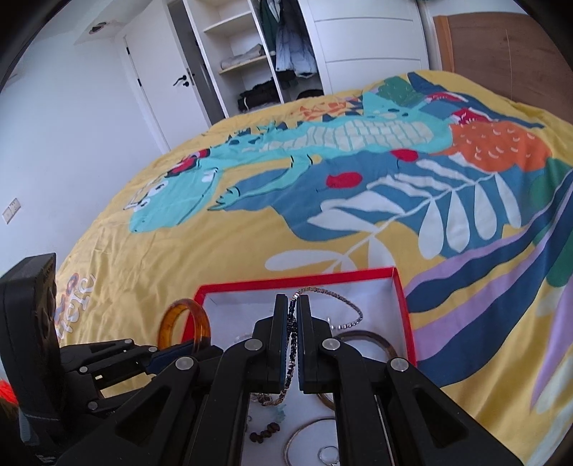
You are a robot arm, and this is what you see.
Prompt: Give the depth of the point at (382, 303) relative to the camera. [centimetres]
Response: 19.1 centimetres

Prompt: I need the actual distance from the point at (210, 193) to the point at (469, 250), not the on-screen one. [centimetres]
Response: 47.1 centimetres

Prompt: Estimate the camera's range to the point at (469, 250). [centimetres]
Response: 18.8 centimetres

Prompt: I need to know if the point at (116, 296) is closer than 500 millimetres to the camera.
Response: Yes

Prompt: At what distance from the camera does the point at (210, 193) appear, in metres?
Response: 0.449 metres

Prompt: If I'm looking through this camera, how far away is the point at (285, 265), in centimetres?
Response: 25.7 centimetres

